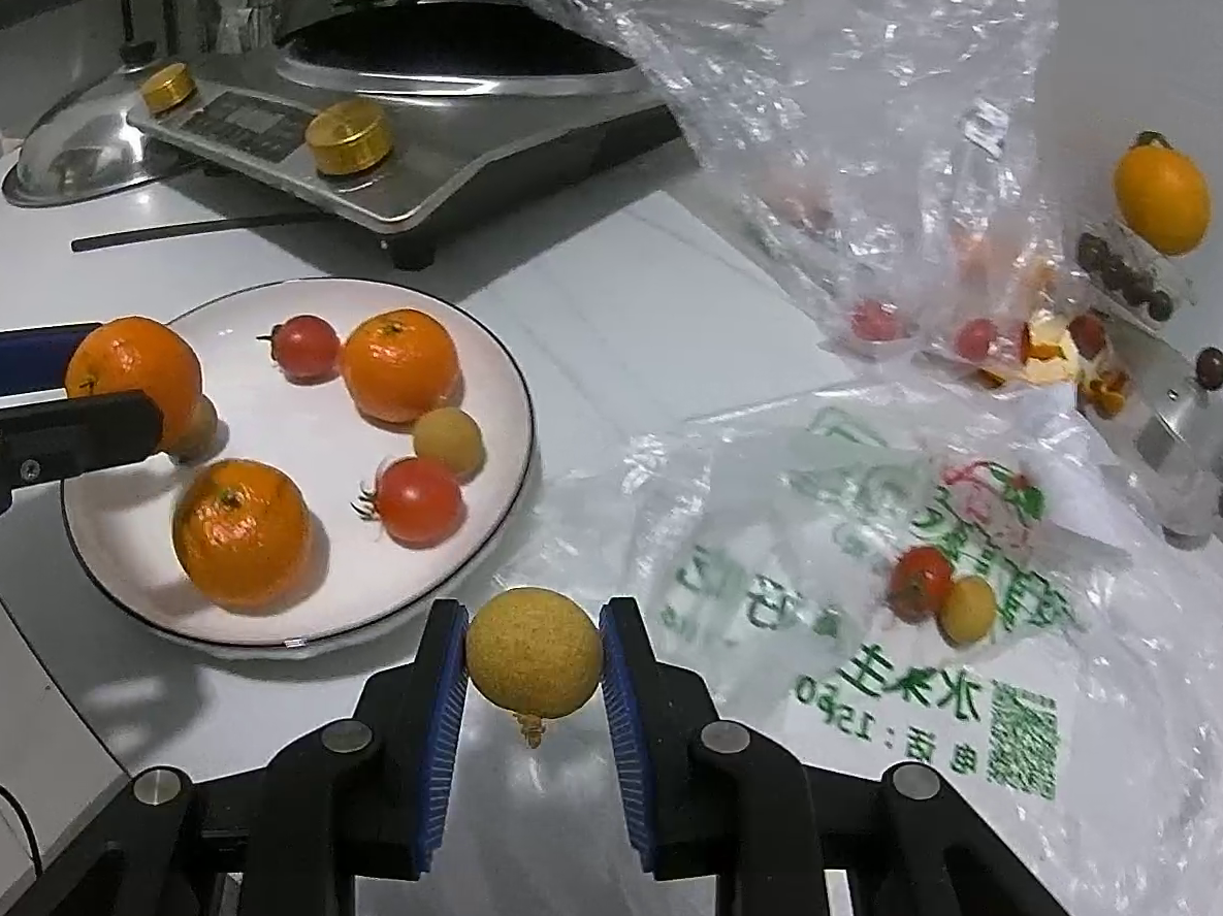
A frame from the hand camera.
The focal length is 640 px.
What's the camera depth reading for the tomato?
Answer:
203 millimeters
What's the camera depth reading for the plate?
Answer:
251 millimeters
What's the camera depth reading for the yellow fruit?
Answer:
109 millimeters
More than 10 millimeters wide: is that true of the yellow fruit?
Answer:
yes
